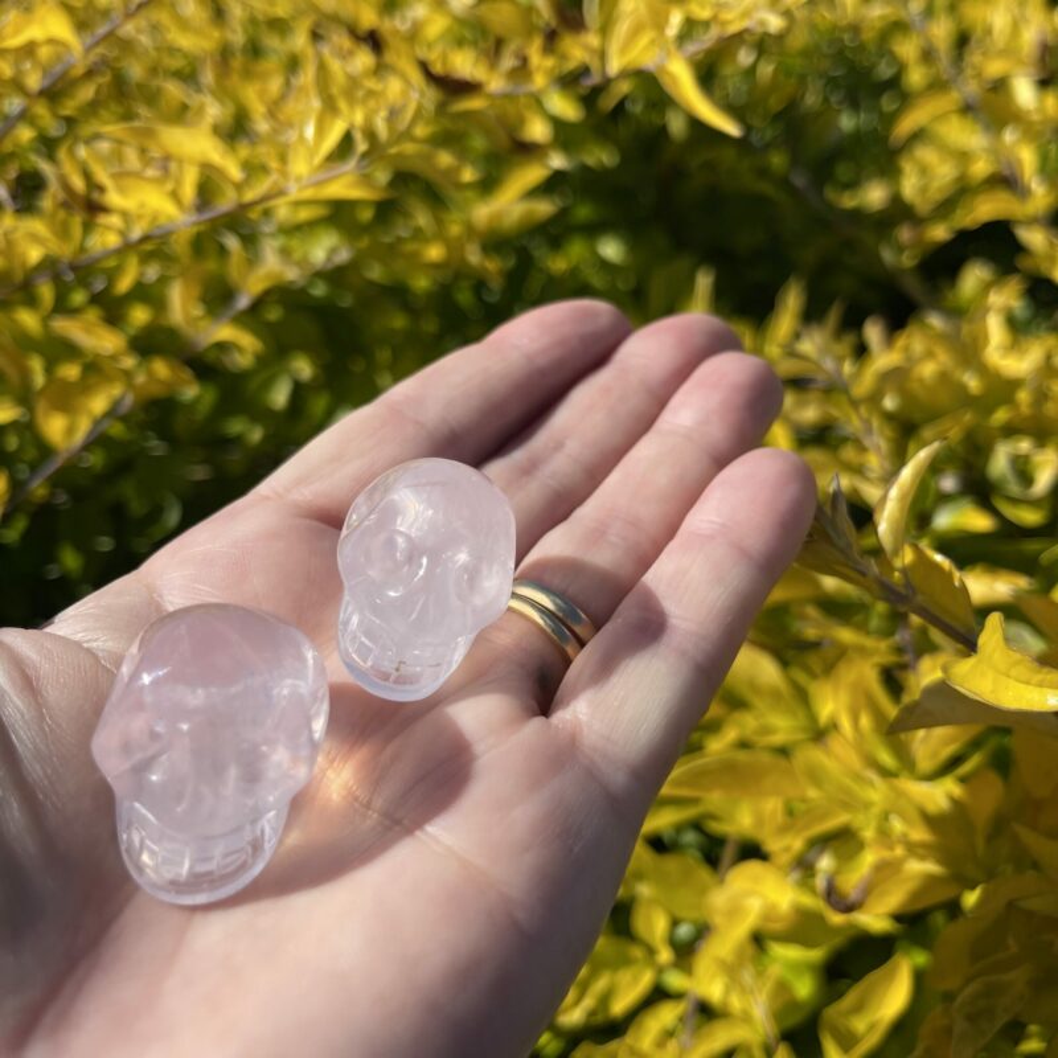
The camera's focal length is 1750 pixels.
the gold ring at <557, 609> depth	26 centimeters.
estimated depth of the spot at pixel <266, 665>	23 centimeters.
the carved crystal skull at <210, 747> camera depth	23 centimeters.
